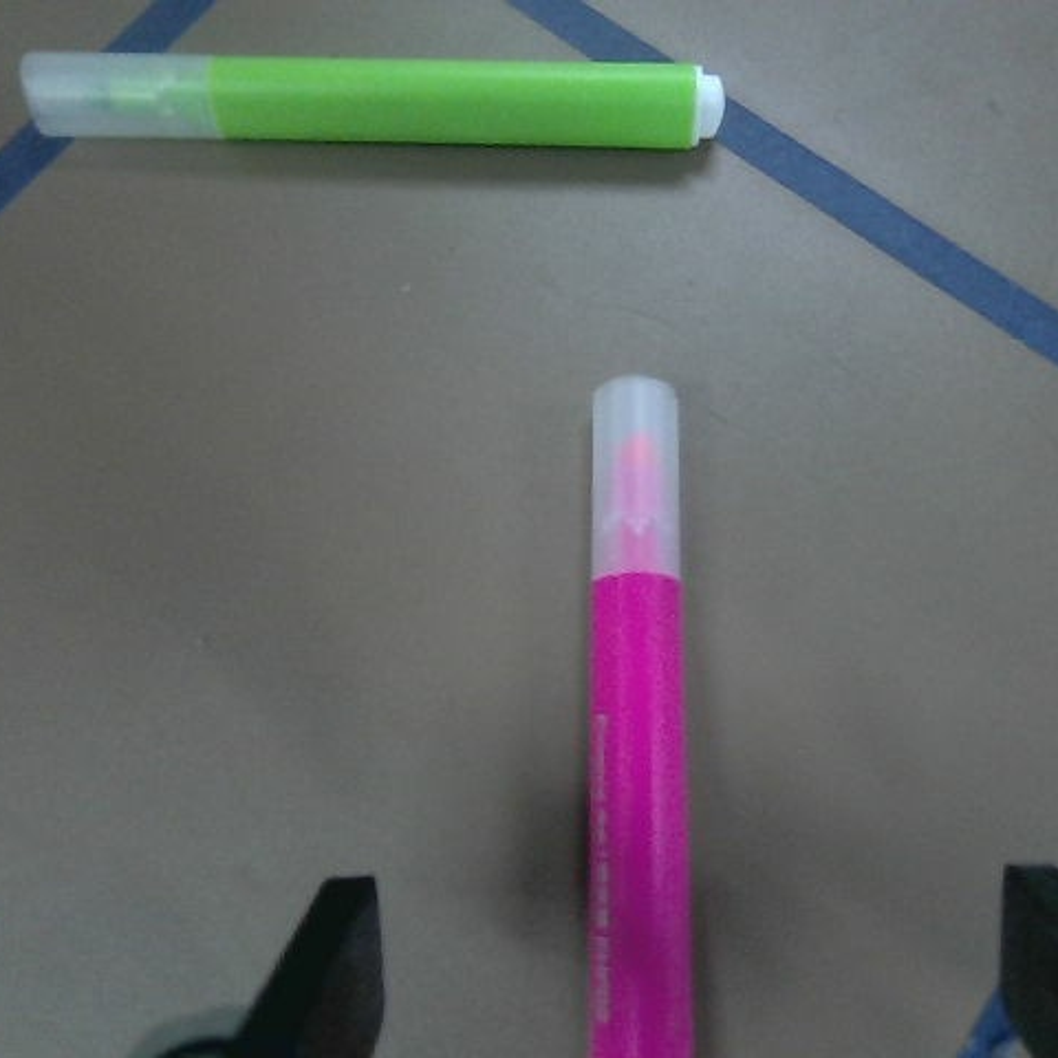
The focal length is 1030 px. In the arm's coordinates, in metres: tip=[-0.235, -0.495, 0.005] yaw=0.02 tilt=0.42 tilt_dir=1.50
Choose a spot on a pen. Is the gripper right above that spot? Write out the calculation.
Pen: pixel (82, 93)
Going straight down, the gripper lands at: (682, 897)
Gap right in the image ≈ -0.109 m
Gap up in the image ≈ 0.146 m
Image right, in the arm's axes = (cos(yaw), sin(yaw)) = (cos(0.02), sin(0.02)) = (1.000, 0.020)
Image up, in the arm's axes = (-sin(yaw), cos(yaw)) = (-0.020, 1.000)
Move = gap right × image right + gap up × image up = -0.109 × (1.000, 0.020) + 0.146 × (-0.020, 1.000) = (-0.112, 0.144) m
New position = tip + move = (-0.235, -0.495) + (-0.112, 0.144) = (-0.347, -0.351) m
Distance to move = √((-0.112)² + 0.144²) = 0.182 m
Lined up (within 0.02 m)? 0.182 ≥ 0.02, so no
